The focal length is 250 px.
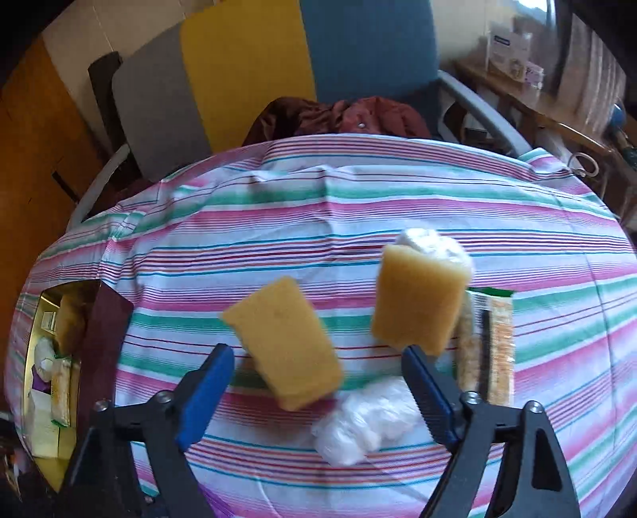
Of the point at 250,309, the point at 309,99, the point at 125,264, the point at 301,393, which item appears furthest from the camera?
the point at 309,99

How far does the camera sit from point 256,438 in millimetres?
150

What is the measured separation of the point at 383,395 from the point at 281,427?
7.9 centimetres

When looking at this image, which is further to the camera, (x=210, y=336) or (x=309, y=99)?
(x=309, y=99)

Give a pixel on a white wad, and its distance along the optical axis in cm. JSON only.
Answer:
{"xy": [370, 426], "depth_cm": 11.7}

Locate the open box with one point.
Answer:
(52, 359)

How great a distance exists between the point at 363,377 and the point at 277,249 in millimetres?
135

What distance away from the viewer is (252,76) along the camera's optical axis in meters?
0.509

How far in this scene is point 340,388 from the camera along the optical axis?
16.3 centimetres

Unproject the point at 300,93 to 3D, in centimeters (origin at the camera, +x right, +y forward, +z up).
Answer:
(-4.7, 55.7, 53.1)

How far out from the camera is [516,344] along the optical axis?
0.490ft

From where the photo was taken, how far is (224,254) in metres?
0.232

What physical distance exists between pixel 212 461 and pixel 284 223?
22.8 centimetres

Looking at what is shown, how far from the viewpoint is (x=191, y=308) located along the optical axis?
0.209 m

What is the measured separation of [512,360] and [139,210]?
511 millimetres

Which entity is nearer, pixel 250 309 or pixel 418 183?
pixel 250 309

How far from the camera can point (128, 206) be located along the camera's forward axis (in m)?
0.359

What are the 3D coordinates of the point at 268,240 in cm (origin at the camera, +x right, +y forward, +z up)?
(-4.7, 23.2, 3.7)

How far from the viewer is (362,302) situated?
0.626 feet

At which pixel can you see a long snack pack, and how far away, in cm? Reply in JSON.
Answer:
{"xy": [488, 343], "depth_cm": 13.6}
